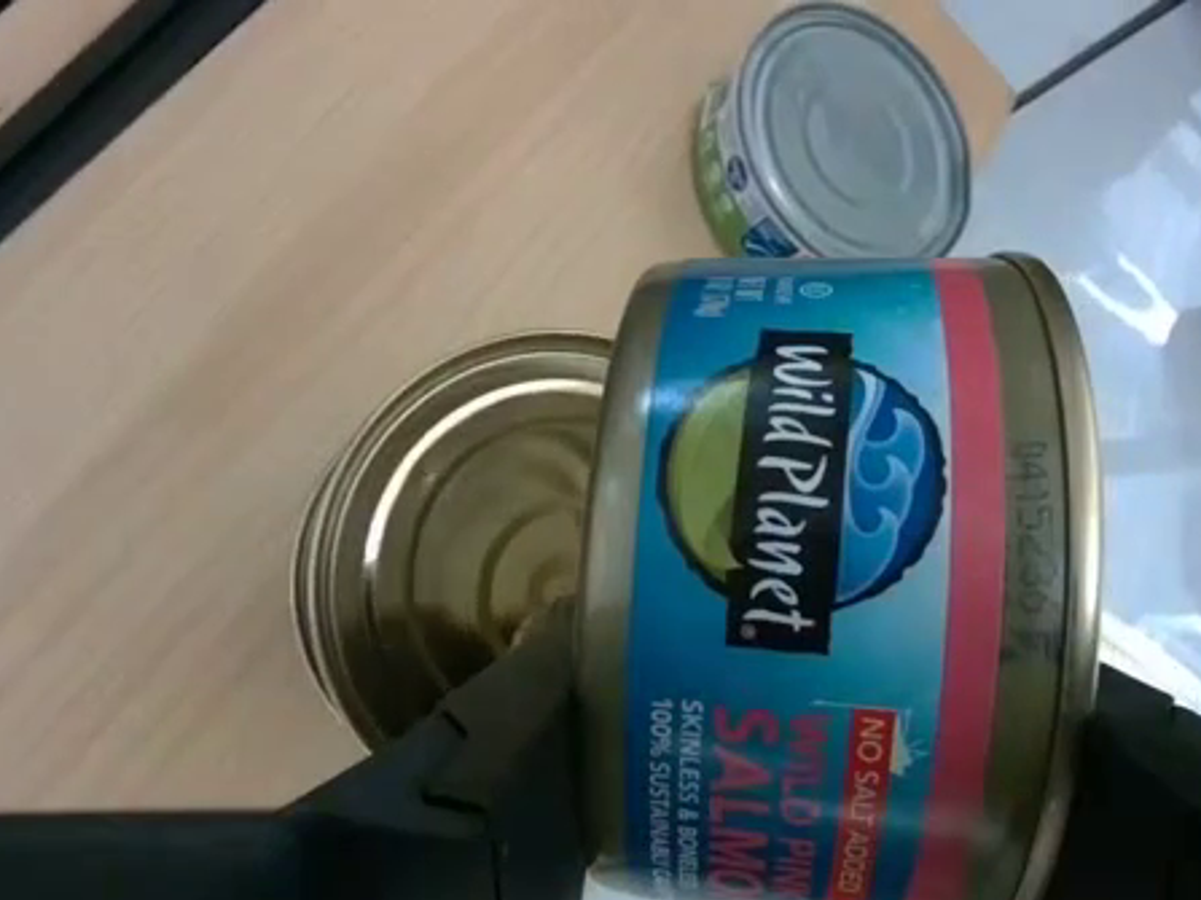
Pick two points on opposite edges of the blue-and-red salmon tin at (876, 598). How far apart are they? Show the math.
Real size ≈ 4.3 cm
Edge pixels: (581, 584), (1094, 609)
Apparent size = √((1094 − 581)² + (609 − 584)²) = 514 px
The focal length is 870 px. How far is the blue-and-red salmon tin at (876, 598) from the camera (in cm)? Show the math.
Depth = focal length × real size ÷ apparent size = 870 × 4.3 ÷ 514 = 7.3 cm
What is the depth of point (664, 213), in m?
0.257
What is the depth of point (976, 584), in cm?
7.2
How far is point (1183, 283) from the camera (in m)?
0.453
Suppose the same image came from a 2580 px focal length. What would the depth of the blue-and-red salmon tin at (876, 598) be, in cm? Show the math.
Depth = focal length × real size ÷ apparent size = 2580 × 4.3 ÷ 514 = 21.6 cm
